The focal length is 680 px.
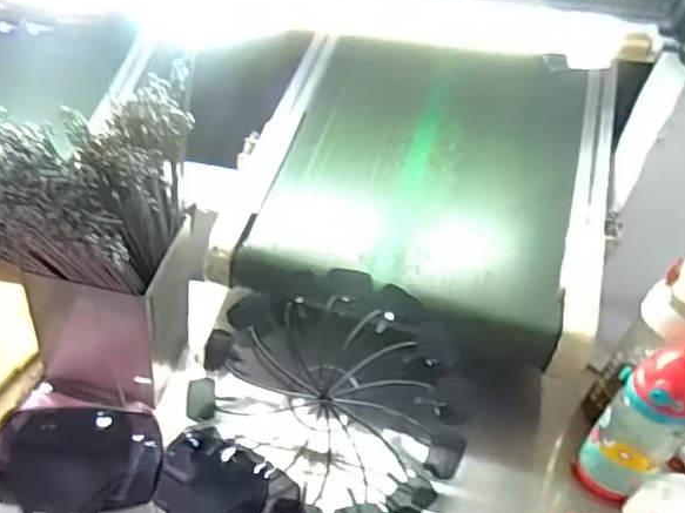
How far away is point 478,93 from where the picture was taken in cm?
113.0

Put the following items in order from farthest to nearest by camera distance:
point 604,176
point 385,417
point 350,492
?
point 604,176 → point 385,417 → point 350,492

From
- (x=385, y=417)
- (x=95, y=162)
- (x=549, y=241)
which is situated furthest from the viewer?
(x=549, y=241)

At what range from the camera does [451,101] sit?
113.1cm

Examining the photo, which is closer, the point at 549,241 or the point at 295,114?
the point at 549,241

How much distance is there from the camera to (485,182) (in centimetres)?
100.4

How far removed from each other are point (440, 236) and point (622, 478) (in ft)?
1.19

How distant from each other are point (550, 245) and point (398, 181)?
0.22 m

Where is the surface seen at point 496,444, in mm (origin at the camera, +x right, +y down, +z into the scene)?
(204, 263, 960)

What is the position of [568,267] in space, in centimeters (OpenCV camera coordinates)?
(27.3, 2.0, 92.2)

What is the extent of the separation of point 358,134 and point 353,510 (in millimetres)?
556

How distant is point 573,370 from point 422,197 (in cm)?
30.5

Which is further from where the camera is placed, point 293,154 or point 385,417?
point 293,154

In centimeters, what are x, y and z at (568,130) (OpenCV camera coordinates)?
(31.4, -17.5, 108.9)

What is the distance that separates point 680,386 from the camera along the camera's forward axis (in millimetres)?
740

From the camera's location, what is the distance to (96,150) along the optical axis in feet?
1.96

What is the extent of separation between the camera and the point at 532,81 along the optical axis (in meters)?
1.15

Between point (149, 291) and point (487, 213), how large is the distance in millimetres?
487

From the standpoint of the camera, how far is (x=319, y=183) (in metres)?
0.99

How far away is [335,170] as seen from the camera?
3.316ft

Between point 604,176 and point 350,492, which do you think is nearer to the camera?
point 350,492

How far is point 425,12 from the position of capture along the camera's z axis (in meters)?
1.24

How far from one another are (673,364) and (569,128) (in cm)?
45.7
